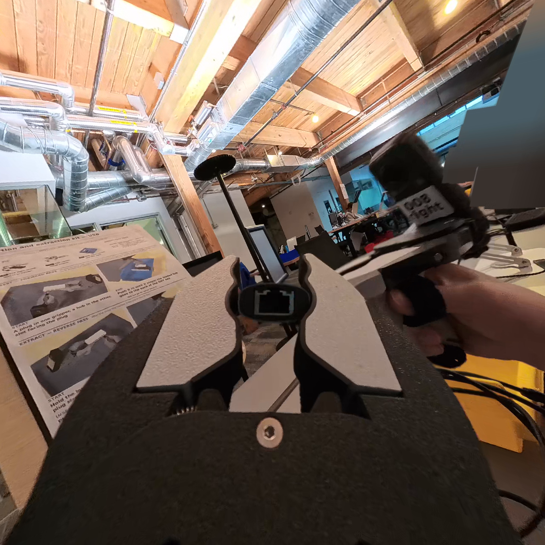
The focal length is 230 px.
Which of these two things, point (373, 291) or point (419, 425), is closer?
point (419, 425)

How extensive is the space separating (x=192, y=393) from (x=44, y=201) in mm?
3341

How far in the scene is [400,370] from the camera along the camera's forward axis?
6.7 cm

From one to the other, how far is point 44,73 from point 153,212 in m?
2.011

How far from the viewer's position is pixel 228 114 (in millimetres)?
2693

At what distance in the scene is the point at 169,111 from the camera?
265.5cm

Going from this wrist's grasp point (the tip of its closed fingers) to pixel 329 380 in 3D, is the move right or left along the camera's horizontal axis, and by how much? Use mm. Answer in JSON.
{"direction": "right", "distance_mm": 17}

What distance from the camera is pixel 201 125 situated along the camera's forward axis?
2.996 m

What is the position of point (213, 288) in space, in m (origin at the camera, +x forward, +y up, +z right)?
(0.098, -0.007, -0.025)

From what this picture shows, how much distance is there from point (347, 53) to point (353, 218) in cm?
266.1

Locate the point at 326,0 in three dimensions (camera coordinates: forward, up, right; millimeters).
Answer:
(1746, 2076, 411)

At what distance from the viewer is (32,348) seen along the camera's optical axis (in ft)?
1.047

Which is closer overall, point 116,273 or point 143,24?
point 116,273

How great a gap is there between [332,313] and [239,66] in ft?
11.522

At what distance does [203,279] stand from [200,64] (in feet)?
9.614

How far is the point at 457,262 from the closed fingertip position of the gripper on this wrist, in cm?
100.1

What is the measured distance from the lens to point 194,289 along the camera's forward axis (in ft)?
0.319

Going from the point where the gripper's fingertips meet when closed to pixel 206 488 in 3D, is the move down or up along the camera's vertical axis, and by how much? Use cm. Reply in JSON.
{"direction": "down", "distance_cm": 4.8}

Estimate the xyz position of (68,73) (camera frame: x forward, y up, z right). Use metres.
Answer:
(2.307, 2.012, -2.055)

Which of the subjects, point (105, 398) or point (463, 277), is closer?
point (105, 398)

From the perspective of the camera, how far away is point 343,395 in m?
0.064

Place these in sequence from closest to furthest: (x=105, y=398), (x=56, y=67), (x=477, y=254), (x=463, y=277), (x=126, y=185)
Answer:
(x=105, y=398)
(x=463, y=277)
(x=477, y=254)
(x=56, y=67)
(x=126, y=185)

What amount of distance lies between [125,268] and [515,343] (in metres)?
0.559

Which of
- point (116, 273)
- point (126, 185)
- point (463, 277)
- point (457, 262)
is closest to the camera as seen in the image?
point (463, 277)

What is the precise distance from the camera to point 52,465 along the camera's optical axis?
0.155 ft

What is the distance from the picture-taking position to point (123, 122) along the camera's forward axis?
2.432 meters

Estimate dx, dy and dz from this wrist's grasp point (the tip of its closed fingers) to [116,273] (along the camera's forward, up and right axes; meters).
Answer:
(0.300, -0.011, -0.302)
